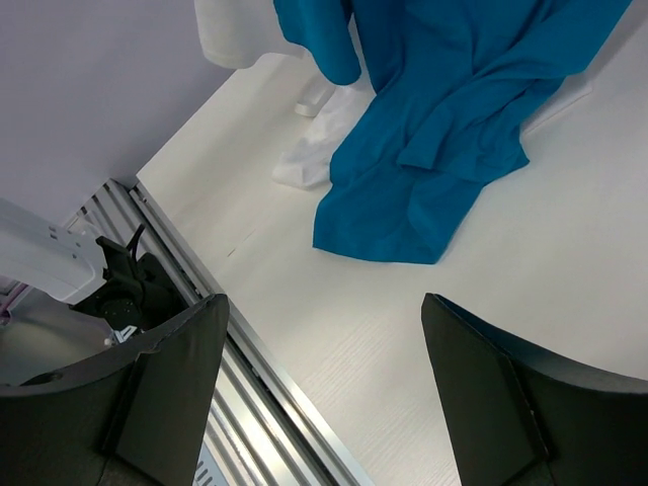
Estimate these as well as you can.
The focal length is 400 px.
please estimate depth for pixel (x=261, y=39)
46.7 centimeters.

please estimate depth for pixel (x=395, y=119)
48.4 centimeters.

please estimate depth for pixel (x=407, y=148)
45.3 centimeters.

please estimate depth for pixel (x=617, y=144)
43.0 centimeters.

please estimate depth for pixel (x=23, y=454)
5.4 centimeters.

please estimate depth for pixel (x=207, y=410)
12.5 centimeters.

